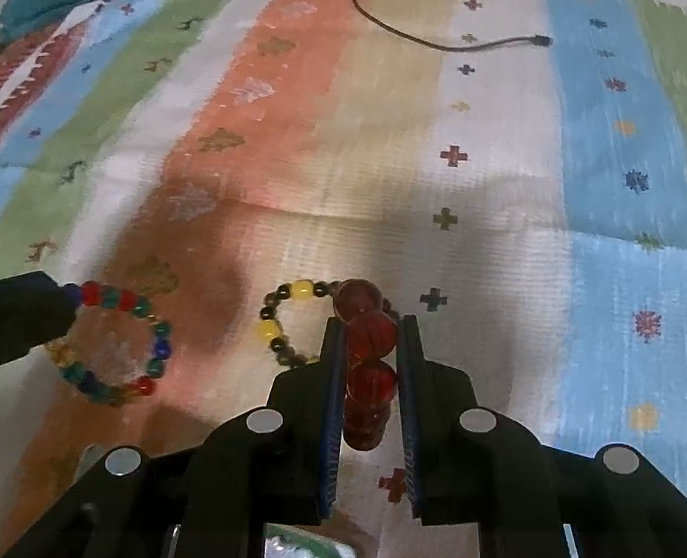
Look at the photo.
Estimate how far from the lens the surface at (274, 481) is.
72mm.
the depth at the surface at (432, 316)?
271mm.
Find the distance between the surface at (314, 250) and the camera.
304mm.
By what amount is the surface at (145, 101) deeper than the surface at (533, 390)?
166mm.
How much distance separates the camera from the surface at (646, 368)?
230mm.
